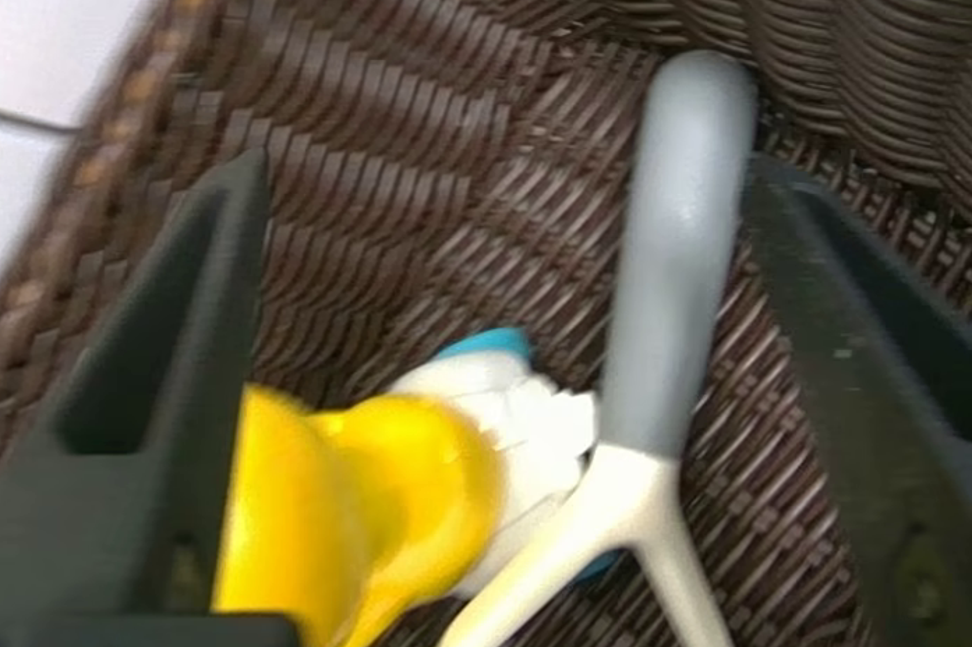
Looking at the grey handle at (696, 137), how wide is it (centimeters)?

2.2 cm

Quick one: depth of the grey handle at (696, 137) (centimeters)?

18.6 cm

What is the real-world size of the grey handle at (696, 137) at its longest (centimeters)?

8.4 cm

